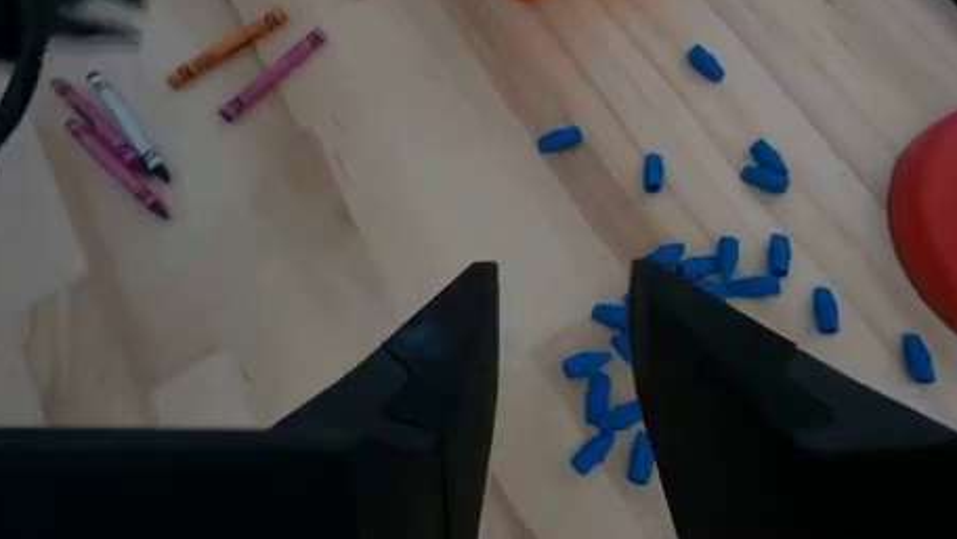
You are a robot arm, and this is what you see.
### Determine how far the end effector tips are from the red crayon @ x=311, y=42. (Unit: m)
Roughly 0.348 metres

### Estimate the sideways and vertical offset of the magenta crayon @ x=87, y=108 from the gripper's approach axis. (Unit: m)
Left 0.258 metres, down 0.052 metres

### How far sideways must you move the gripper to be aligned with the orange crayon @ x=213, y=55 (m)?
Left 0.185 metres

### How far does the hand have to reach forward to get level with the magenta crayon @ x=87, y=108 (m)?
Roughly 0.300 metres

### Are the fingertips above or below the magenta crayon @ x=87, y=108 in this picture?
Below

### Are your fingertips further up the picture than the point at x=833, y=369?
Yes

